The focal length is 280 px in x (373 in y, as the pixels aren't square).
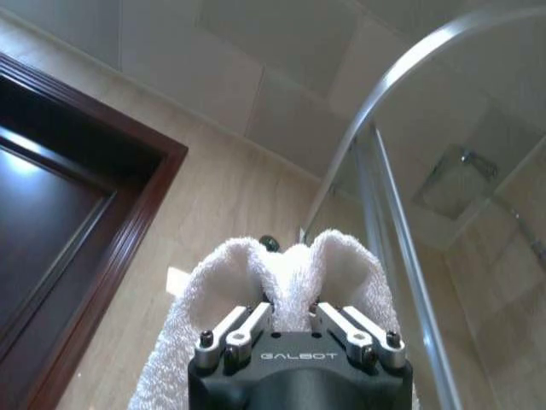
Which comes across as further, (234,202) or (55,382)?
(234,202)

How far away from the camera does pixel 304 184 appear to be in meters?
1.292

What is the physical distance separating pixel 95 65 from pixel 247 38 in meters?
0.673

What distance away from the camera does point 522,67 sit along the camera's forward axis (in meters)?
1.033

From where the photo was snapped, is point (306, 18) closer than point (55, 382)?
No

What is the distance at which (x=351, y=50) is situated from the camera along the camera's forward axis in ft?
3.486

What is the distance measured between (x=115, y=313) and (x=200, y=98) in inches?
30.03

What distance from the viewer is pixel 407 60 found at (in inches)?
29.02

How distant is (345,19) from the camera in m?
1.014

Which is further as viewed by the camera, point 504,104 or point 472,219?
point 472,219

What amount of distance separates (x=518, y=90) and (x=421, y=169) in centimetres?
39.5

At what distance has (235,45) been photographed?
1.097 metres

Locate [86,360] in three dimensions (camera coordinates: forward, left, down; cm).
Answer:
(63.7, 44.3, 26.6)

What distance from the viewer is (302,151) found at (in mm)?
1285

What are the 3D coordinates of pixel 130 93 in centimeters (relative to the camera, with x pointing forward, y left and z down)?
(117.2, 62.6, -36.7)

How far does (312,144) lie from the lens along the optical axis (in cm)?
126.4

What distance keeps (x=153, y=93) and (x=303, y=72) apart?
0.666 meters
